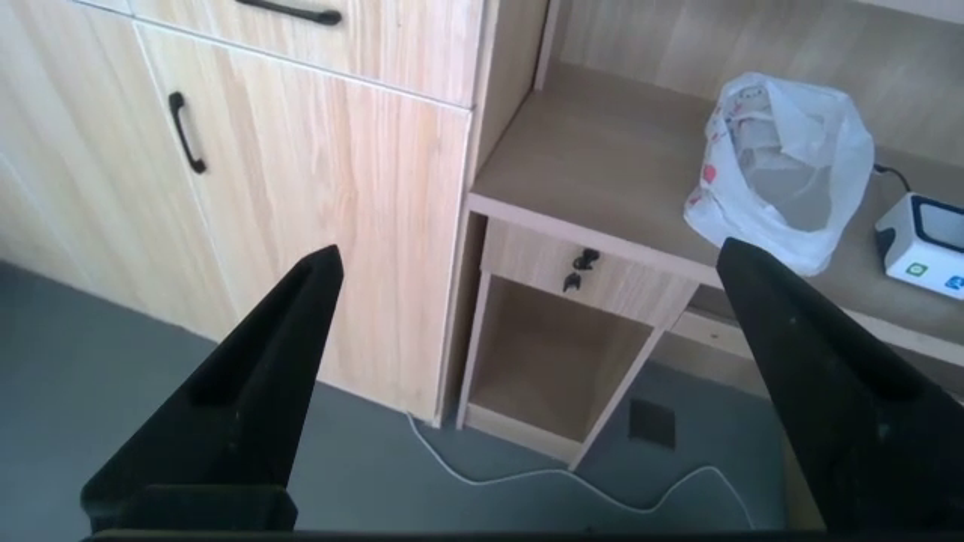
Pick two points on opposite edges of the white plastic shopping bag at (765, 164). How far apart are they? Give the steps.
Physical size ≈ 18.9 cm
Edges: (707, 144), (862, 197)
Apparent size = √((862 − 707)² + (197 − 144)²) = 164 px
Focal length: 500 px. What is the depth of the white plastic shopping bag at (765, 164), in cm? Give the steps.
Distance from the camera = focal length × physical size / apparent size = 500 × 18.9 / 164 = 57.6 cm
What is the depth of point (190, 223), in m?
0.806
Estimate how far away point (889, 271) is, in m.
0.586
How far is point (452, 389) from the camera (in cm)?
97.5
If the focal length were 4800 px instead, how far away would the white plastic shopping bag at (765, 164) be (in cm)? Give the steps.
Distance from the camera = focal length × physical size / apparent size = 4800 × 18.9 / 164 = 553.2 cm
